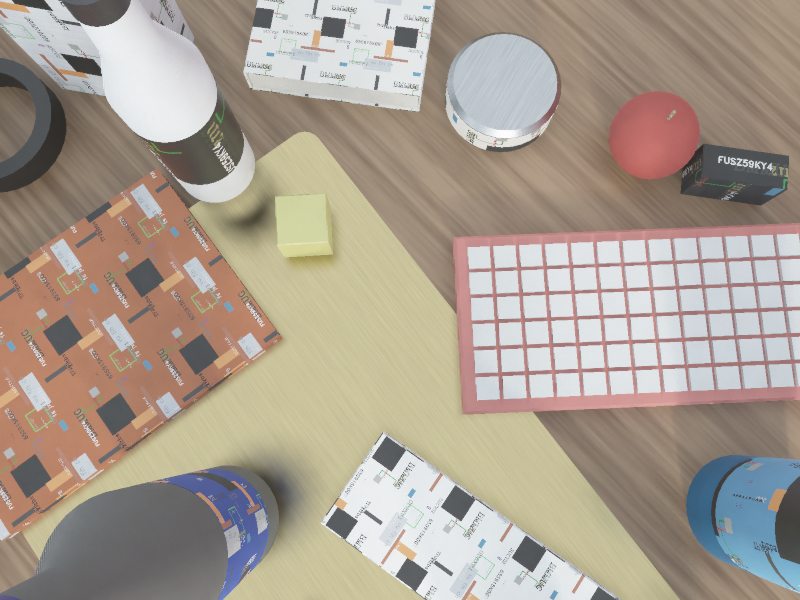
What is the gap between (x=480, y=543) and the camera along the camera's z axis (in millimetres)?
426

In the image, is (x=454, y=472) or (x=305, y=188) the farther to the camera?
(x=305, y=188)

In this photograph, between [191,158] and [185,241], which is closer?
[191,158]

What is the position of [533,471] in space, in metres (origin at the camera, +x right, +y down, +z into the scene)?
(0.096, 0.123, 0.497)

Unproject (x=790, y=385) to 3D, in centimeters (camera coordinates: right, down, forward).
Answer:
(27.6, 6.1, 49.1)

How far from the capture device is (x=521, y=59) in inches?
20.32

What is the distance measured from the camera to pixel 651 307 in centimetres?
50.1

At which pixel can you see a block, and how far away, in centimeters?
[303, 225], 49.1 centimeters

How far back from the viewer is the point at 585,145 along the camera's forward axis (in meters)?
0.541

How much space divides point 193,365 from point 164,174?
0.502ft

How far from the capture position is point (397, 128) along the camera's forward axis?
54.3 cm

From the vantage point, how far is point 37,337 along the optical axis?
1.639 feet

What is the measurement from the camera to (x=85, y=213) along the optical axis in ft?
1.739

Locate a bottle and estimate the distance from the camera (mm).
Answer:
[168,98], 383 mm

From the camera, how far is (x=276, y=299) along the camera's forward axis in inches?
20.40

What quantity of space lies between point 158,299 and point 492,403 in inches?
9.94

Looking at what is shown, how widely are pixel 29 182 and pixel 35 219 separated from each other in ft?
0.097

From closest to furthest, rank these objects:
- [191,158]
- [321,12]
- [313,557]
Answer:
1. [191,158]
2. [313,557]
3. [321,12]

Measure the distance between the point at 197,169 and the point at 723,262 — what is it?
0.379m
